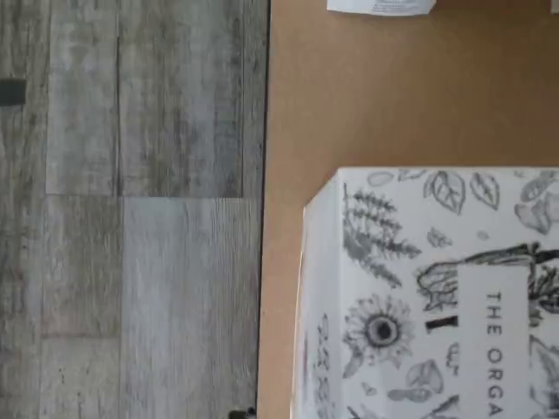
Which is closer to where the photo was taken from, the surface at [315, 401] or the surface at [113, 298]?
the surface at [315, 401]

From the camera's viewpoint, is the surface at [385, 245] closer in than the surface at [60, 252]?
yes

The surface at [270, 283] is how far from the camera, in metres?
0.296 metres

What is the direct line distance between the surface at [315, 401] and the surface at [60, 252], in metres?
0.273 metres

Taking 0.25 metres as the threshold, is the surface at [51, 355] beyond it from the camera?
yes

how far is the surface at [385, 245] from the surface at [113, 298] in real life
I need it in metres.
0.292 metres

